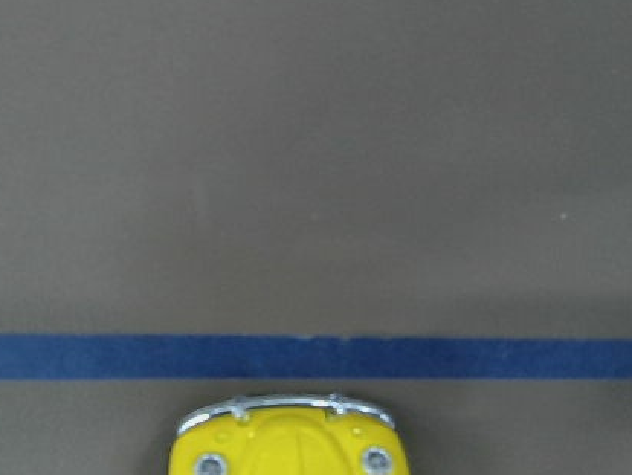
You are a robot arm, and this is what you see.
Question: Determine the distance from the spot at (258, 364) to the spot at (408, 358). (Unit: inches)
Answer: 1.3 inches

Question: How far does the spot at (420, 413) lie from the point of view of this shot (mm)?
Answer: 163 millimeters

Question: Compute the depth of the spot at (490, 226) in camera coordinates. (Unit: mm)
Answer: 150 millimeters

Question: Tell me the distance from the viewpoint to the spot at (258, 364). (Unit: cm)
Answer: 15.0 centimeters

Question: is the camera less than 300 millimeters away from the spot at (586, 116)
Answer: yes

